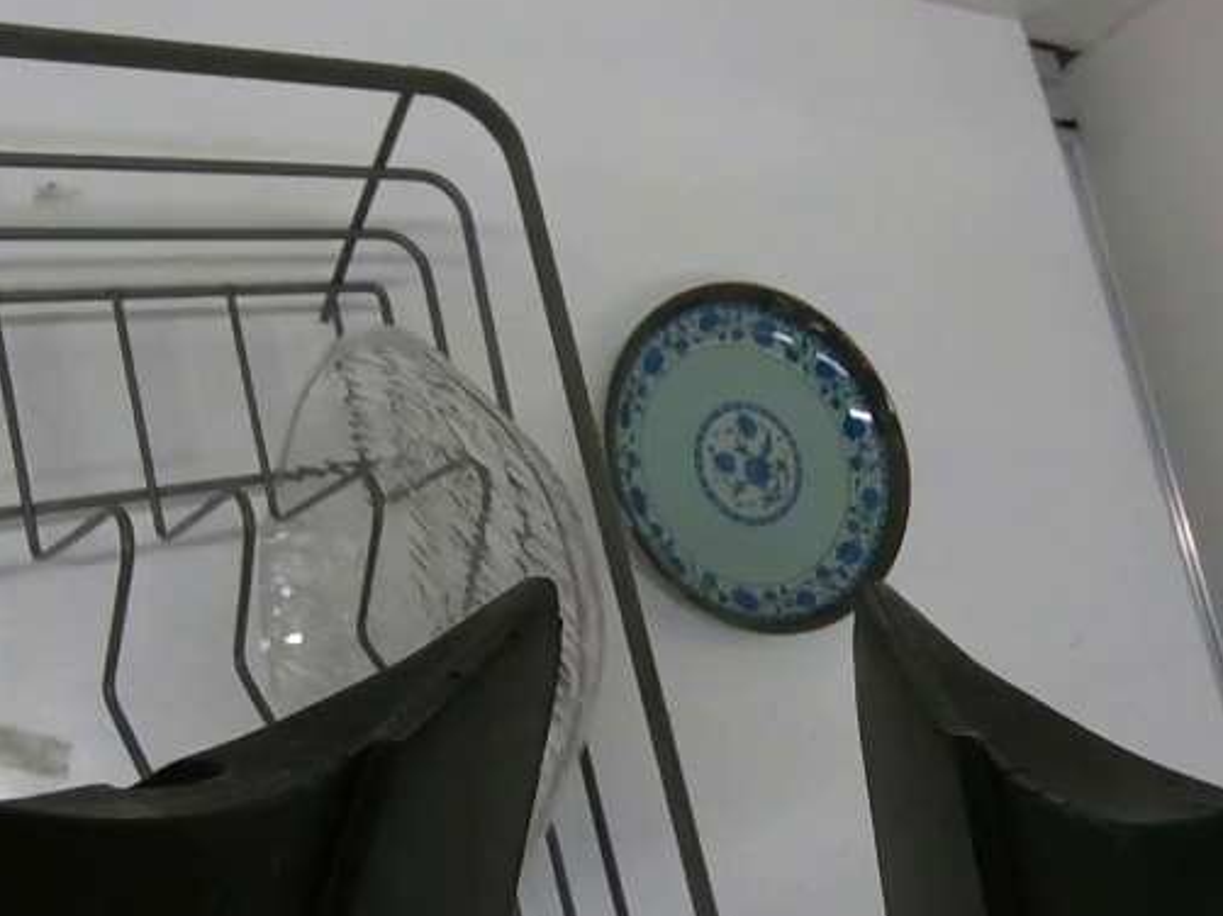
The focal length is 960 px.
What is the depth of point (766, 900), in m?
0.369
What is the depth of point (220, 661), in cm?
28.9
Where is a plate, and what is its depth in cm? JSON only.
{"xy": [754, 437], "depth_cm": 41.3}
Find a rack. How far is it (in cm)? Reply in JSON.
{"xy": [174, 505], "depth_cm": 29.2}
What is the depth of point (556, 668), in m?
0.149
